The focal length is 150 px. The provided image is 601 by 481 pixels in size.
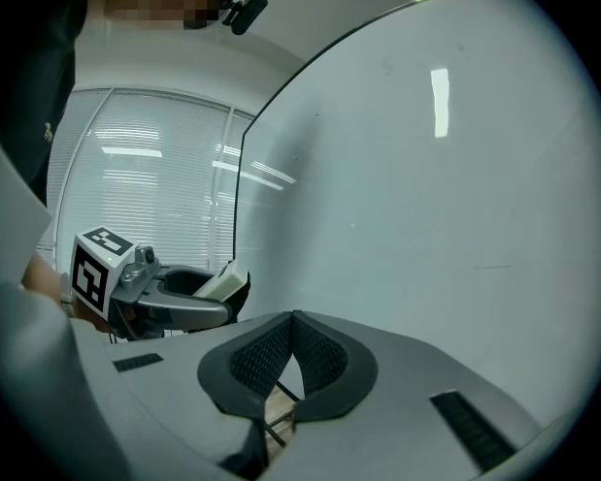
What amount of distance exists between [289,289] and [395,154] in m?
0.289

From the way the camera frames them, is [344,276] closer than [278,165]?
Yes

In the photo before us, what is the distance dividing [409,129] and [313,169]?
163 millimetres

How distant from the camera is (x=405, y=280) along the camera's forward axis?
0.143m

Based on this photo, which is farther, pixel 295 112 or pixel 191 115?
pixel 191 115

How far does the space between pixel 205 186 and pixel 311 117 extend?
2.518 ft

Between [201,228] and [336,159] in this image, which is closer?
[336,159]

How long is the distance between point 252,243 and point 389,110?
417 mm

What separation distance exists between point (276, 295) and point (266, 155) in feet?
1.216

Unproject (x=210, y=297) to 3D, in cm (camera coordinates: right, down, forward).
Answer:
(-9.2, 5.9, 13.2)

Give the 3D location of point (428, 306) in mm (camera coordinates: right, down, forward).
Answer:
(139, 74, 122)

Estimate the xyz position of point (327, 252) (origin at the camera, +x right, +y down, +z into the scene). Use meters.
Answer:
(0.042, 0.019, 0.224)

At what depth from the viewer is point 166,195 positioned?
603 millimetres

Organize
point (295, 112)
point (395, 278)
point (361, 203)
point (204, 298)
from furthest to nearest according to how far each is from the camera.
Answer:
point (295, 112) > point (361, 203) > point (395, 278) > point (204, 298)

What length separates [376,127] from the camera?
0.517 feet

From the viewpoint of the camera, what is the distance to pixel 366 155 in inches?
6.81

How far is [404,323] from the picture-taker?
0.139m

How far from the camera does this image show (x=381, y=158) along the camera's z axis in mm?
159

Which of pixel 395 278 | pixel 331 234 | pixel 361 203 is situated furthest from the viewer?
pixel 331 234

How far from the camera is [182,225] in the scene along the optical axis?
0.666 meters

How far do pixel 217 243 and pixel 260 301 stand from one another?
22.49 inches

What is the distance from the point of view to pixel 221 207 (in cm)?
79.9

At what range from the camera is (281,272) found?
1.024ft
